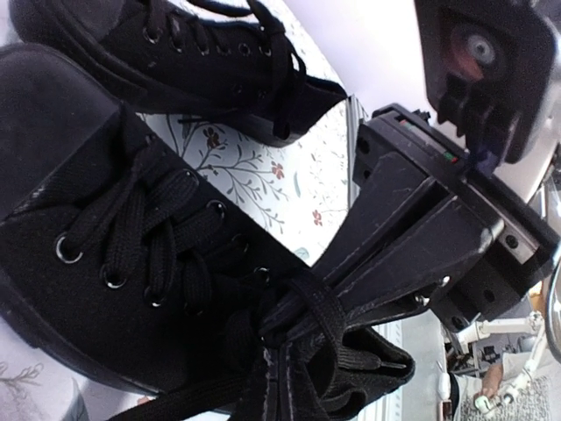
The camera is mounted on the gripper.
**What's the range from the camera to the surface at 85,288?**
7 cm

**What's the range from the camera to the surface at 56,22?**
8 cm

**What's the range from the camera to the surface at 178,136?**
17 cm

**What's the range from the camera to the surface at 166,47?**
12 cm

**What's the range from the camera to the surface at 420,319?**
49 cm

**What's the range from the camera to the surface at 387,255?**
9 cm

